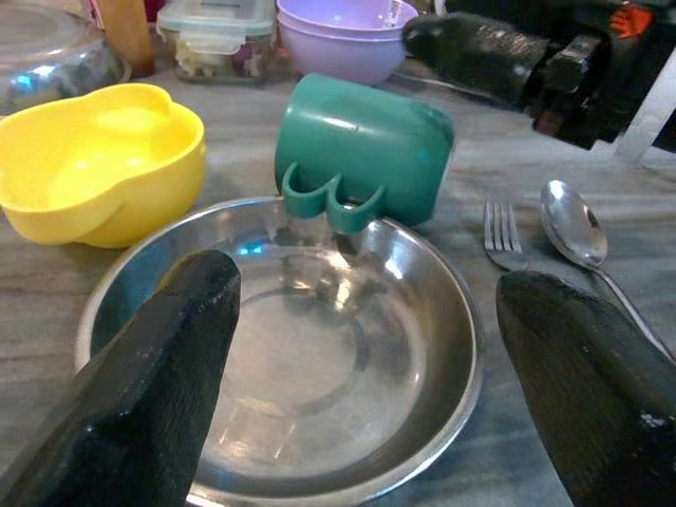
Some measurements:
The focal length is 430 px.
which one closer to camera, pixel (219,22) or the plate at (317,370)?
The plate at (317,370).

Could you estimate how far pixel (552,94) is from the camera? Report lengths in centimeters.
About 17.5 centimetres.

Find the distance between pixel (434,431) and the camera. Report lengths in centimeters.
About 15.2 centimetres.

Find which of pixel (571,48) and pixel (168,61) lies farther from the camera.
Pixel (168,61).

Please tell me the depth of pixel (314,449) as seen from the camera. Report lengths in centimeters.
About 16.7 centimetres.

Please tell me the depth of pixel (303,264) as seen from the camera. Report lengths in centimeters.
About 24.0 centimetres.

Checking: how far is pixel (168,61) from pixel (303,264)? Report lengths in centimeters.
About 36.7 centimetres.

